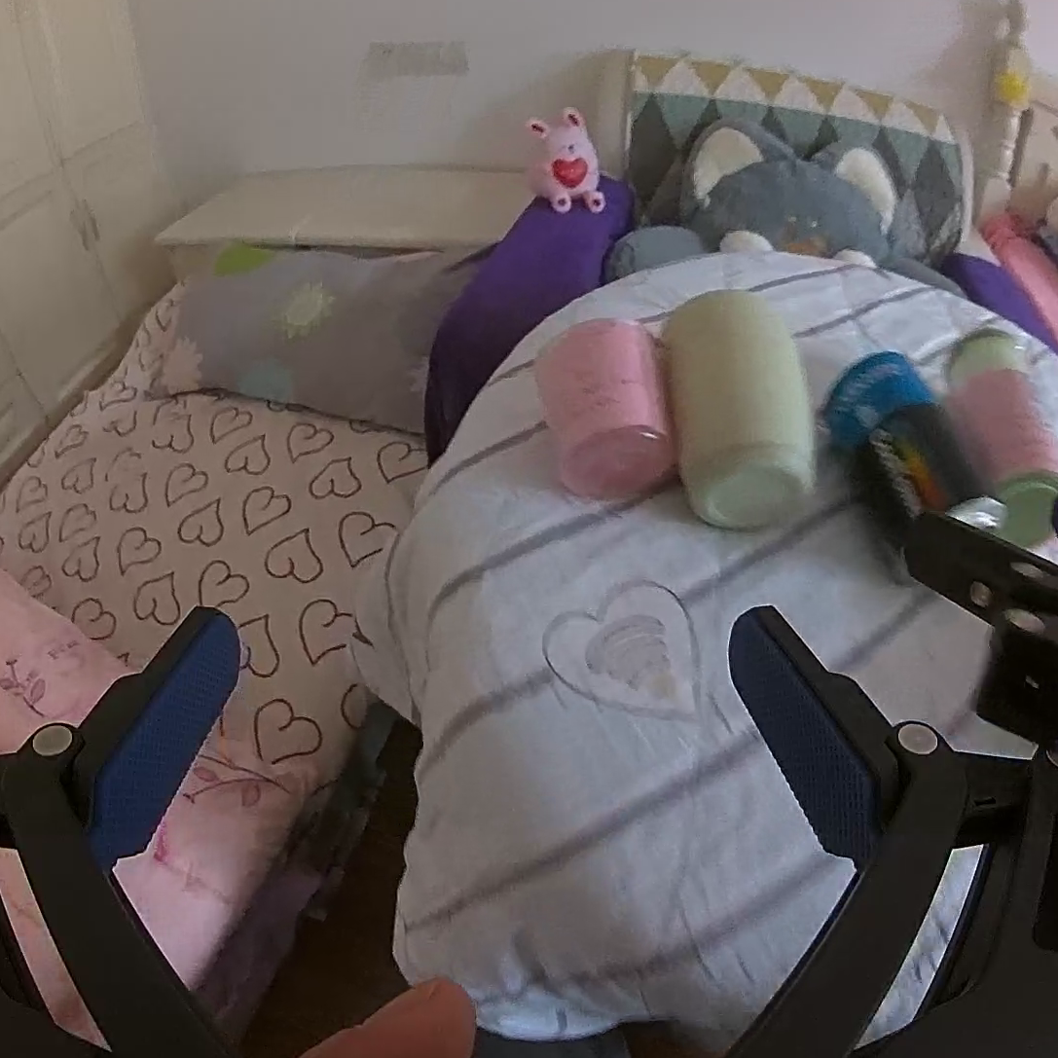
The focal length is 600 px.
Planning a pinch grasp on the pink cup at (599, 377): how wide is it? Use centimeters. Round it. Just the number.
6
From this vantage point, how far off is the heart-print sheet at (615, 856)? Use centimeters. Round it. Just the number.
17
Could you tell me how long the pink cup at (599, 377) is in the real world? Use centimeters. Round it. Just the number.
9
